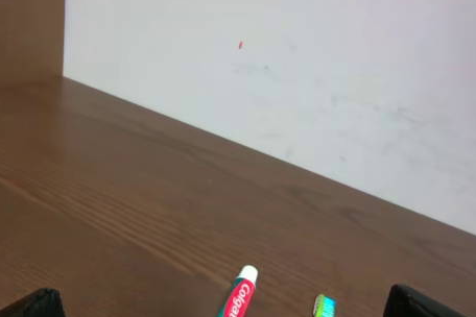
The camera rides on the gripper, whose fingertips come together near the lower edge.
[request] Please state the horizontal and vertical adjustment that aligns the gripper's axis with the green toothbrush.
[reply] Jog 106 millimeters right and 181 millimeters down.
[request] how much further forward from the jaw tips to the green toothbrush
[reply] About 173 millimeters, forward only.
